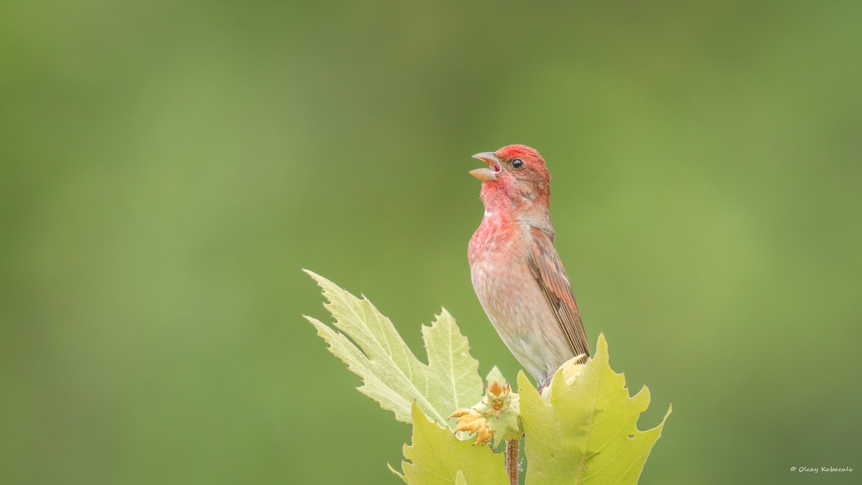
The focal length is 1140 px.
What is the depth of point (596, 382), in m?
0.368
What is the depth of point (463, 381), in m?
0.440
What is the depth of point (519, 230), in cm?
53.0
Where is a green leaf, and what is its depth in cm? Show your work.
Location: (398, 358)
Edge pixels: (304, 270), (475, 401)
Span in the image = sqrt((475 - 304)**2 + (401 - 270)**2) = 215 px
Real span ~ 8.1 cm
Depth = focal length * real span / span in the image = 1140 * 8.1 / 215 = 42.9 cm
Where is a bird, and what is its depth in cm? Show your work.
Location: (524, 264)
Edge pixels: (500, 148), (547, 385)
Span in the image = sqrt((547 - 500)**2 + (385 - 148)**2) = 242 px
Real span ~ 11.2 cm
Depth = focal length * real span / span in the image = 1140 * 11.2 / 242 = 52.8 cm
